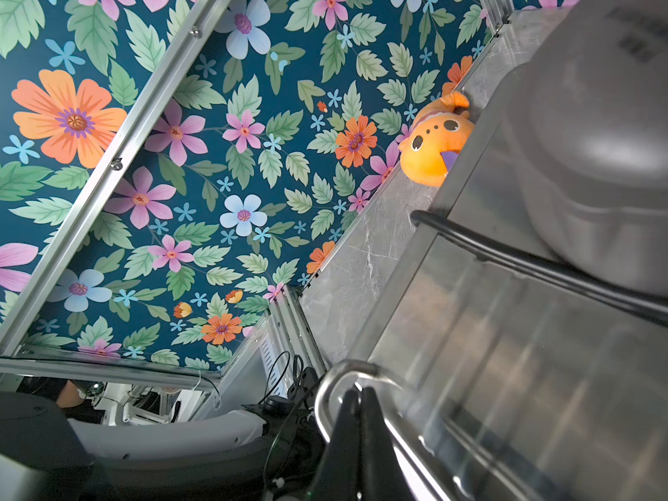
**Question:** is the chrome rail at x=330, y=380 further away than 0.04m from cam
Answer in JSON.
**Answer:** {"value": true}

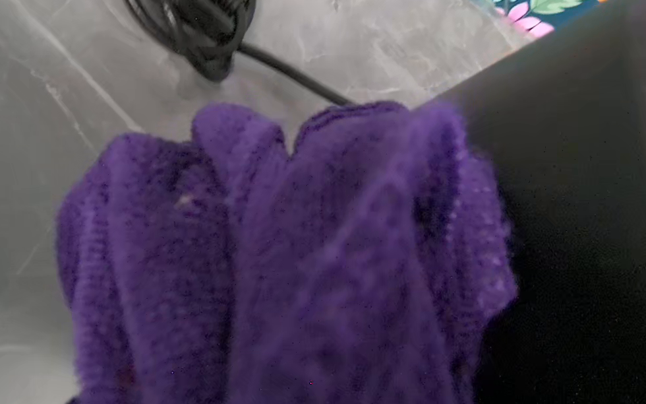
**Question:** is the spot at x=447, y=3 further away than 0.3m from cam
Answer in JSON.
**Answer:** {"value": true}

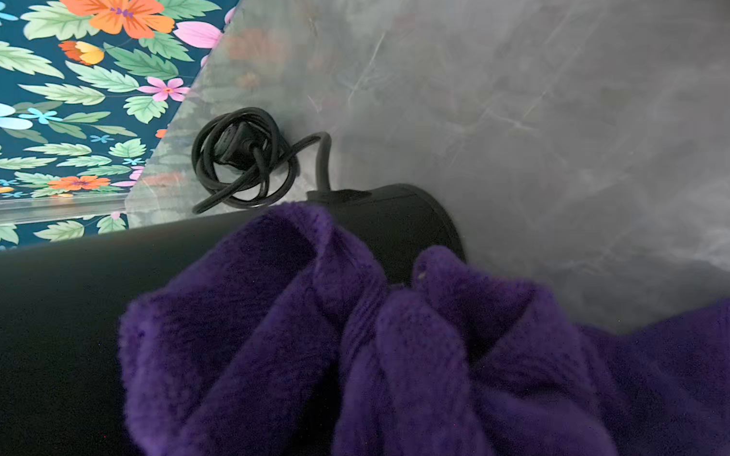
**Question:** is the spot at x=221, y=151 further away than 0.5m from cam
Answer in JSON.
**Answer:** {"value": false}

